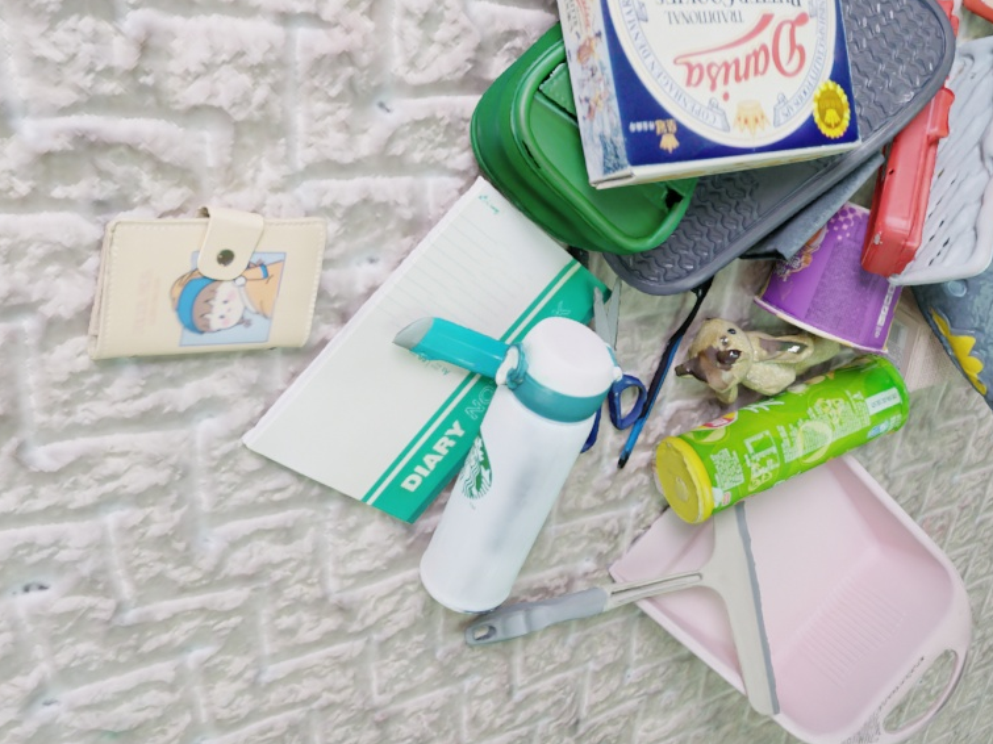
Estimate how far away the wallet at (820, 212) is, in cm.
84.9
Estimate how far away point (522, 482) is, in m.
0.748
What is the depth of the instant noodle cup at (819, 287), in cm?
91.5
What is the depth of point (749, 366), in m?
0.916
